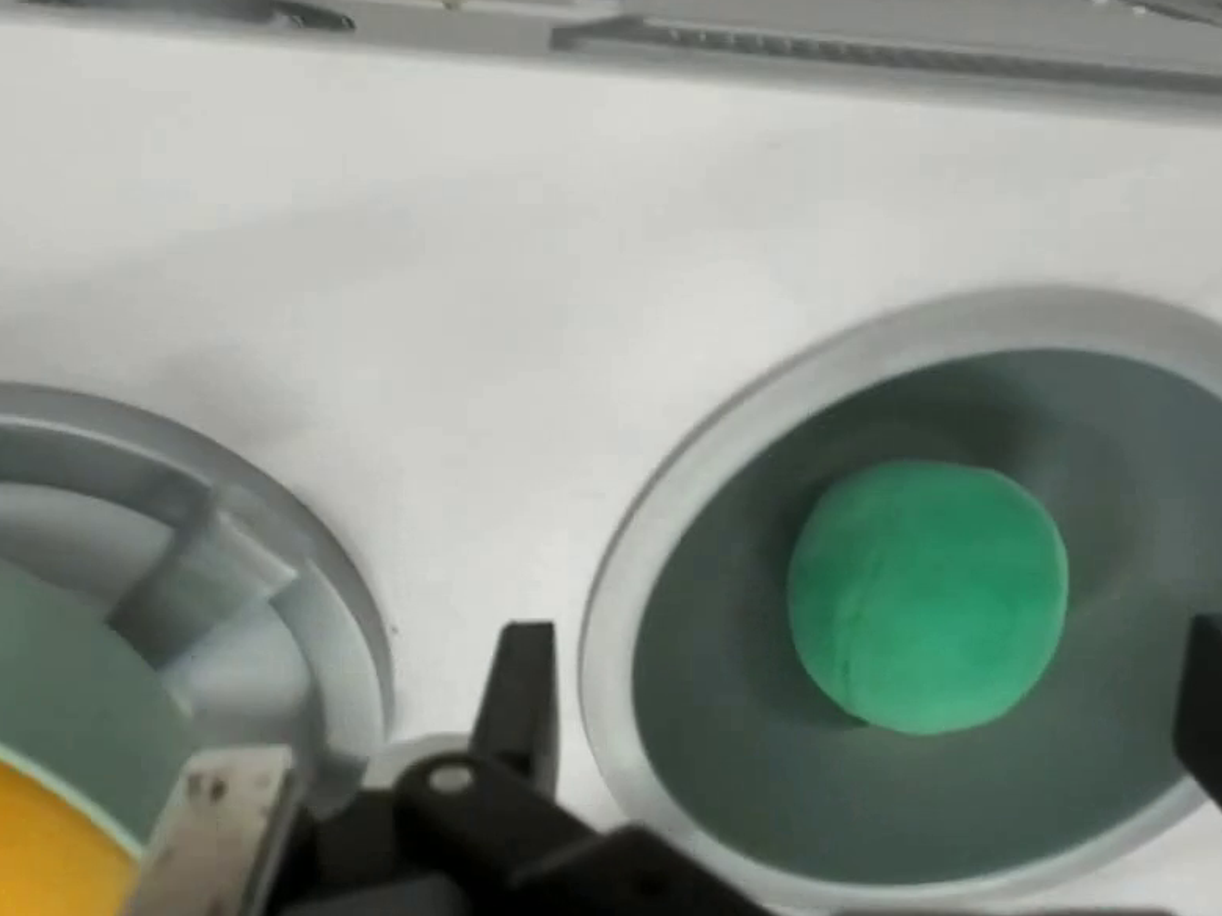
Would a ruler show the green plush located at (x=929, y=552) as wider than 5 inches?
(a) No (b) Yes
(a) No

